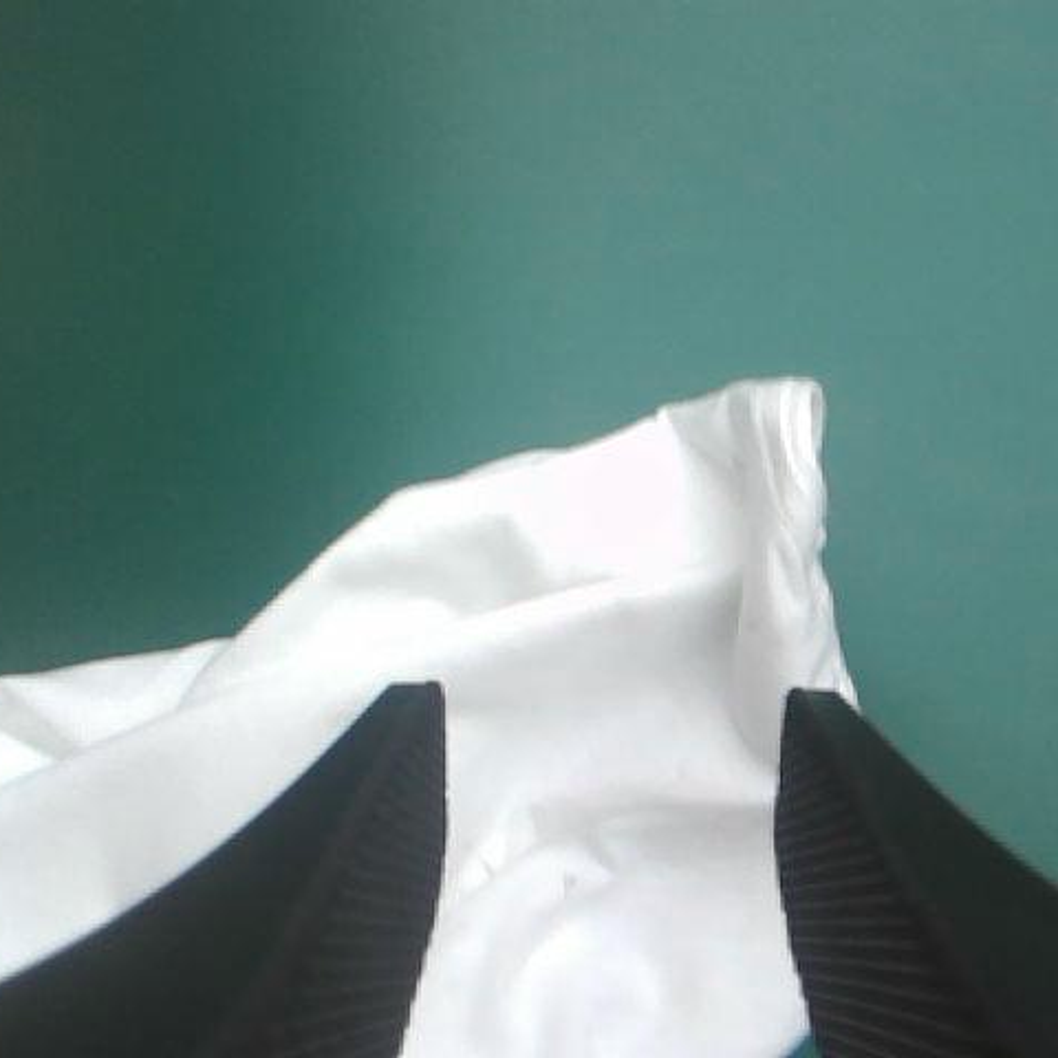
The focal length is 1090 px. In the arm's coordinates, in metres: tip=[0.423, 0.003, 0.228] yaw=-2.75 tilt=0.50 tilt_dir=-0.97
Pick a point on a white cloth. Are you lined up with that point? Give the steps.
White cloth: pixel (613, 600)
Spot straight below the gripper: (663, 689)
Offset right in the picture ≈ -0.010 m
Offset up in the picture ≈ 0.019 m
Picture right, in the arm's axes = (cos(yaw), sin(yaw)) = (cos(-2.75), sin(-2.75)) = (-0.924, -0.382)
Picture up, in the arm's axes = (-sin(yaw), cos(yaw)) = (0.382, -0.924)
Move = offset right × picture right + offset up × picture up = -0.010 × (-0.924, -0.382) + 0.019 × (0.382, -0.924) = (0.016, -0.014) m
New position = tip + move = (0.423, 0.003) + (0.016, -0.014) = (0.439, -0.011) m
Length of the move = √(0.016² + (-0.014)²) = 0.021 m
Lined up (within 0.02 m)? 0.021 ≥ 0.02, so no
